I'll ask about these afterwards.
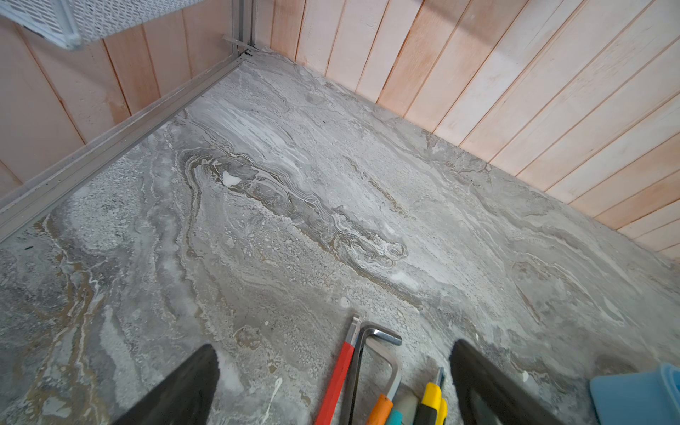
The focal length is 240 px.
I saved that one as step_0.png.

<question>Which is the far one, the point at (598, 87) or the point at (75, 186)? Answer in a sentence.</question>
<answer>When the point at (598, 87) and the point at (75, 186) are compared by camera distance, the farther is the point at (598, 87).</answer>
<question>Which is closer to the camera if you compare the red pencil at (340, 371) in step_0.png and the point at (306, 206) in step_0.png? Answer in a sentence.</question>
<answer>Out of the red pencil at (340, 371) in step_0.png and the point at (306, 206) in step_0.png, closest to the camera is the red pencil at (340, 371) in step_0.png.</answer>
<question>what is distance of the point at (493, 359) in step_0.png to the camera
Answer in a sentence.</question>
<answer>Relative to the camera, the point at (493, 359) in step_0.png sits at a depth of 10.3 inches.</answer>
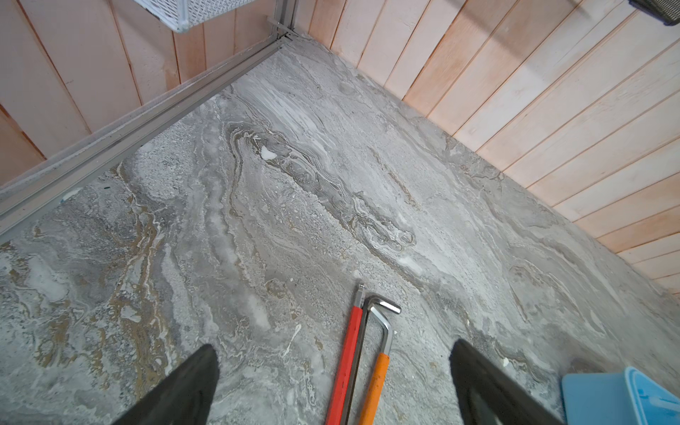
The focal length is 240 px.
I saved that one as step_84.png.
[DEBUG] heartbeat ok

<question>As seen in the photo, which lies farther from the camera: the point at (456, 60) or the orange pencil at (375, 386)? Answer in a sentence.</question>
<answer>Out of the point at (456, 60) and the orange pencil at (375, 386), the one further from the camera is the point at (456, 60).</answer>
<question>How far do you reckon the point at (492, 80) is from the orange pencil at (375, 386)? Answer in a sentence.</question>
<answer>The orange pencil at (375, 386) lies at a distance from the point at (492, 80) of about 20.6 inches.</answer>
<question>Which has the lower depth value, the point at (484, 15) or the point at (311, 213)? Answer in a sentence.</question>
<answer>The point at (484, 15) and the point at (311, 213) differ in depth, and the closer of them is the point at (311, 213).</answer>
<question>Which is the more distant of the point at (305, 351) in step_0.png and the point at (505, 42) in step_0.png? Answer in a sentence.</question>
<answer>As for the point at (305, 351) in step_0.png and the point at (505, 42) in step_0.png, the farther away is the point at (505, 42) in step_0.png.</answer>
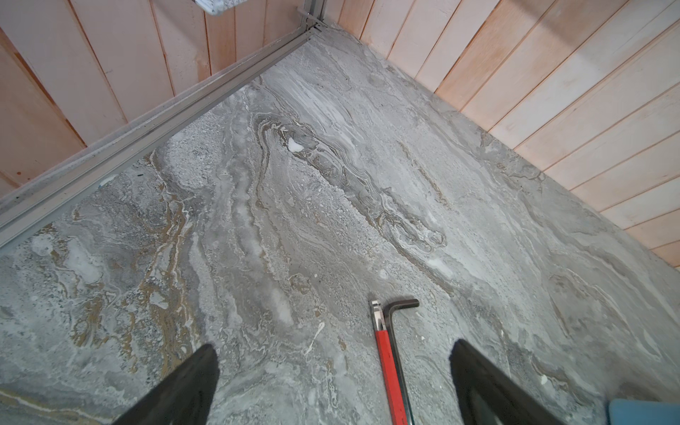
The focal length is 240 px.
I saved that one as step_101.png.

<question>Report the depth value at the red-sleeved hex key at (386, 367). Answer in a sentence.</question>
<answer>The camera sees the red-sleeved hex key at (386, 367) at a depth of 8.5 inches.</answer>
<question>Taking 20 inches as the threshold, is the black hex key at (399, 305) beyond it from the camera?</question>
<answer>No.</answer>
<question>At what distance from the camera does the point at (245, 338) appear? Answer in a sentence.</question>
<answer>The distance from the camera to the point at (245, 338) is 7.8 inches.</answer>
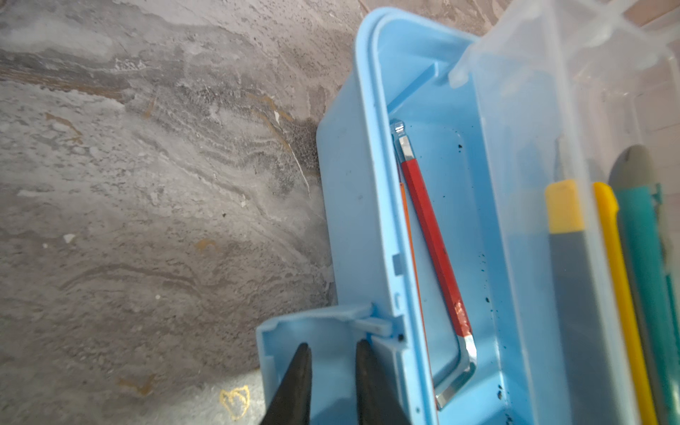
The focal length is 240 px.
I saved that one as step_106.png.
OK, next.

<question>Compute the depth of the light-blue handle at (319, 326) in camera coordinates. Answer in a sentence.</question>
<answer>The light-blue handle at (319, 326) has a depth from the camera of 4.1 inches.</answer>
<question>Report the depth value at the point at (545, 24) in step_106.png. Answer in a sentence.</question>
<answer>From the lens, the point at (545, 24) in step_106.png is about 2.9 inches away.</answer>
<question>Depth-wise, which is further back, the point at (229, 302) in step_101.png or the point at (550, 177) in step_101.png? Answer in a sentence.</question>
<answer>Of the point at (229, 302) in step_101.png and the point at (550, 177) in step_101.png, the one sitting further away is the point at (550, 177) in step_101.png.</answer>
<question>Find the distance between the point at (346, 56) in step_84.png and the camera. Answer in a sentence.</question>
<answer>The photo places the point at (346, 56) in step_84.png at a depth of 20.2 inches.</answer>
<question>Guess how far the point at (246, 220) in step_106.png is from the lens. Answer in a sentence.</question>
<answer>The estimated depth of the point at (246, 220) in step_106.png from the camera is 5.2 inches.</answer>
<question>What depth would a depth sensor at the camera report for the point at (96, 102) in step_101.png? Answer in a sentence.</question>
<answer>Seen from the camera, the point at (96, 102) in step_101.png lies at a depth of 9.9 inches.</answer>
